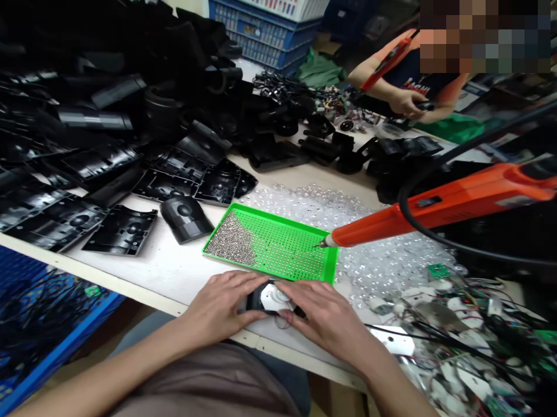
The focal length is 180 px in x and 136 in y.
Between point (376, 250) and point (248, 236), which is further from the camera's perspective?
point (376, 250)

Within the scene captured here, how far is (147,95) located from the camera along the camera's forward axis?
0.315 m

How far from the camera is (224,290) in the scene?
0.251 m

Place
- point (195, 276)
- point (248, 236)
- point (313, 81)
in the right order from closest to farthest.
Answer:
point (195, 276) → point (248, 236) → point (313, 81)

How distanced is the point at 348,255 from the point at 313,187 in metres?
0.248

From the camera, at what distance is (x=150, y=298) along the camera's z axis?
0.841 feet

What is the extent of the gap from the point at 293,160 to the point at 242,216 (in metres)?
0.262

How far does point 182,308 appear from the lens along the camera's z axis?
10.35 inches

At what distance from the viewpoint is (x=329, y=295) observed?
0.268 meters

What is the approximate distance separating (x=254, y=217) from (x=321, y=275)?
0.203 m

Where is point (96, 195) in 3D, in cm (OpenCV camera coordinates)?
(-30.3, -3.0, 27.1)

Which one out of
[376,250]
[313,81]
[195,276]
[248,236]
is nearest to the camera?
[195,276]

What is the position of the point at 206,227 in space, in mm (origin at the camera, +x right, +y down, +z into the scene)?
(-137, 48, 334)

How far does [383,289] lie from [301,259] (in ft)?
0.617

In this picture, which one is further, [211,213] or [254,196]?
[254,196]

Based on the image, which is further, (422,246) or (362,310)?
(422,246)

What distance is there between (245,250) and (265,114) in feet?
1.663

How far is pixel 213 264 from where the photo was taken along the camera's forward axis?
323mm

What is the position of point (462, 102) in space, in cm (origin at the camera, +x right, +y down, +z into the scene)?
(240.0, -185.3, 279.8)

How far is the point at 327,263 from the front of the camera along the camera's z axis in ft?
1.261

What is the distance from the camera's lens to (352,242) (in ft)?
0.727

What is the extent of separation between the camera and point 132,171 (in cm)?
31.8

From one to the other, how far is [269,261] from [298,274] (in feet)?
0.208
